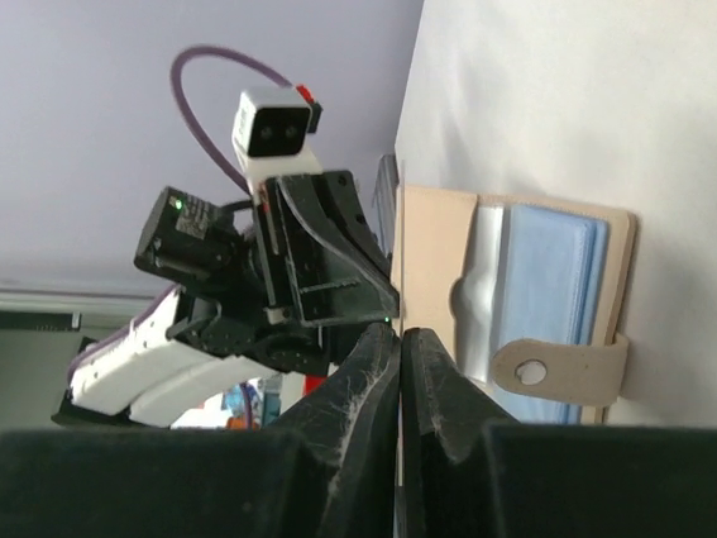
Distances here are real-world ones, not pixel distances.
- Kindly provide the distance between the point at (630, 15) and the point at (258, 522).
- About 21.8 cm apart.
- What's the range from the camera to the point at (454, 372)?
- 10.3 cm or so.
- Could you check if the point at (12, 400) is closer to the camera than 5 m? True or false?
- true
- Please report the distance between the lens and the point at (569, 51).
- The depth is 23.4 cm.
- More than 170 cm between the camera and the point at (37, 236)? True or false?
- false
